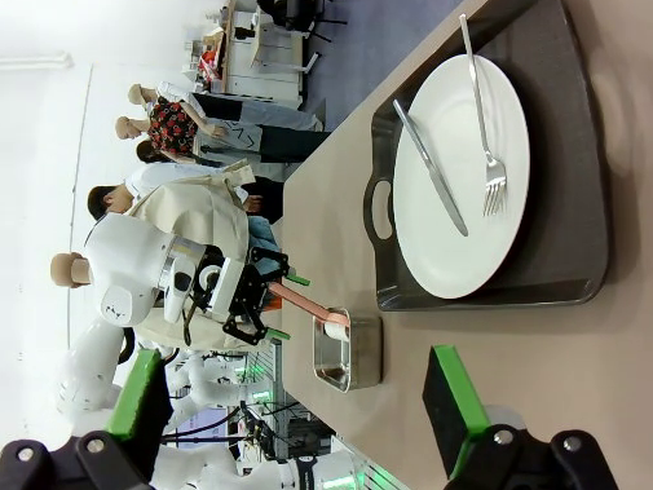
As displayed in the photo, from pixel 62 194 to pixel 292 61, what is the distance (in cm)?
266.6

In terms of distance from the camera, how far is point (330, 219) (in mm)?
948

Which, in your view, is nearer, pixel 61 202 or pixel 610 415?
pixel 610 415

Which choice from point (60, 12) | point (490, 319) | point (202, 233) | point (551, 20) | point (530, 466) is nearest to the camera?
point (530, 466)

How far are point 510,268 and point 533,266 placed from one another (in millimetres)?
33

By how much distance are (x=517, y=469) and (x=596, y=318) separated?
28.6 centimetres

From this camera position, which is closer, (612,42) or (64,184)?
(612,42)

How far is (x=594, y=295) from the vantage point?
297mm

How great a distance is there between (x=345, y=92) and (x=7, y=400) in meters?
4.28

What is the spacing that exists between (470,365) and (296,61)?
428.2 centimetres

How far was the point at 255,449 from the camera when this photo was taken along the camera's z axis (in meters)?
2.37

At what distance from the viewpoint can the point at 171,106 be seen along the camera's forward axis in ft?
9.93

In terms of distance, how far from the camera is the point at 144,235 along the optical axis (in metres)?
0.65

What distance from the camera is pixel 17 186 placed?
4032mm

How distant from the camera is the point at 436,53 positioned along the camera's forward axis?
0.50 m

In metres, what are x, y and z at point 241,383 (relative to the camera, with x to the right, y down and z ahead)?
(-0.427, 0.702, 2.276)

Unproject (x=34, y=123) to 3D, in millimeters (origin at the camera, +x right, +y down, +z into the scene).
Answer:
(-3078, -1277, 4161)

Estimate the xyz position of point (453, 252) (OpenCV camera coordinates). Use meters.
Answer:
(0.137, 0.009, 0.494)

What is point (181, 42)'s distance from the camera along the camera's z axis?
452.8cm

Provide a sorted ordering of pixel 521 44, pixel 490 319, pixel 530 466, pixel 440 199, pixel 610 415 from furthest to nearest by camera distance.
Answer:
pixel 440 199 → pixel 490 319 → pixel 521 44 → pixel 610 415 → pixel 530 466

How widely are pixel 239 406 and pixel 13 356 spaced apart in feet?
10.27

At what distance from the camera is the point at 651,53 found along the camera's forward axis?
0.26 m
